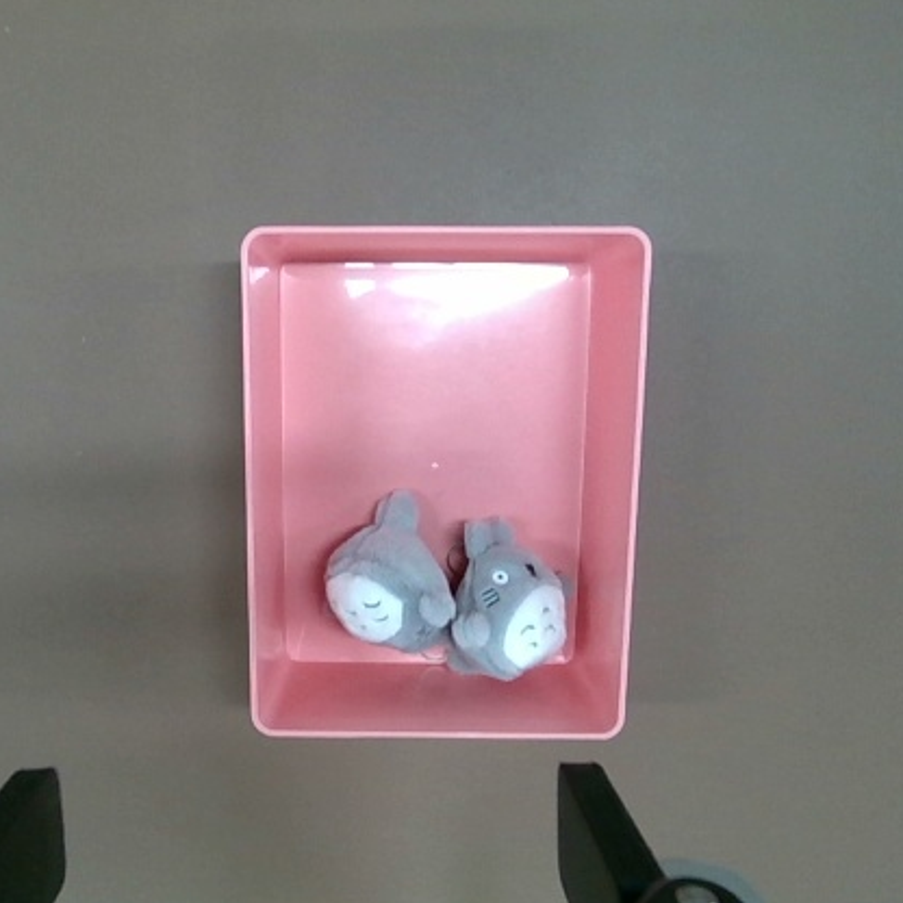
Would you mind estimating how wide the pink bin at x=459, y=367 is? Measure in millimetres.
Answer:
245 mm
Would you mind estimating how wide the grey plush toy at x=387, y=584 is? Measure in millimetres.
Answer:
77 mm
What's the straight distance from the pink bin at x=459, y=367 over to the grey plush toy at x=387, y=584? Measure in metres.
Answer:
Looks like 0.165 m.
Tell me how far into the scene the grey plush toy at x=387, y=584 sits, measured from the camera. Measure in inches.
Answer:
That's 21.7 in.
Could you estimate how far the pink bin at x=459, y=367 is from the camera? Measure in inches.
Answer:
Somewhere near 23.6 in.
